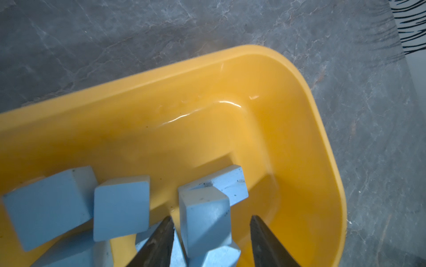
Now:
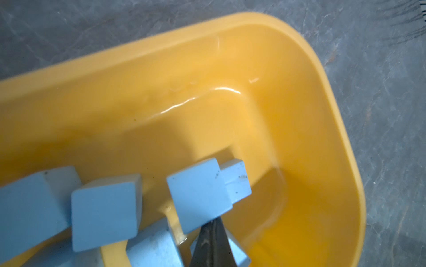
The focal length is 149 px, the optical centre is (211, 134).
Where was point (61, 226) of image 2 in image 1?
[85, 217]
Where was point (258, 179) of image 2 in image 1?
[254, 184]
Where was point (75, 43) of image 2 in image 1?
[98, 57]
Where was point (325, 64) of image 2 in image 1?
[314, 83]
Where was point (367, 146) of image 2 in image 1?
[353, 158]
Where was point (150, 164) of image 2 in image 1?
[159, 167]
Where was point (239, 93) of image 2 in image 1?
[240, 106]
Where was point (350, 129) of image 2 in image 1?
[337, 142]
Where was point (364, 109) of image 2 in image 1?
[350, 124]
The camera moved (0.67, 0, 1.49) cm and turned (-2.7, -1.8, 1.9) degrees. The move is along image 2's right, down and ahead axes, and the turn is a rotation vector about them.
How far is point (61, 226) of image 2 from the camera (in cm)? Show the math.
Same point in image 1: (85, 217)
Lens distortion: small, but non-square pixels can throw off triangulation
Estimated depth ~ 7.5 cm
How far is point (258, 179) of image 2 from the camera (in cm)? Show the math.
Same point in image 1: (254, 184)
Lens distortion: small
Without the rotation = (254, 184) rotated by (2.7, 1.8, -1.9) degrees = (260, 175)
Disparity in y = 175 - 179 = -4 px, too small to triangulate
Estimated depth ~ 14.7 cm
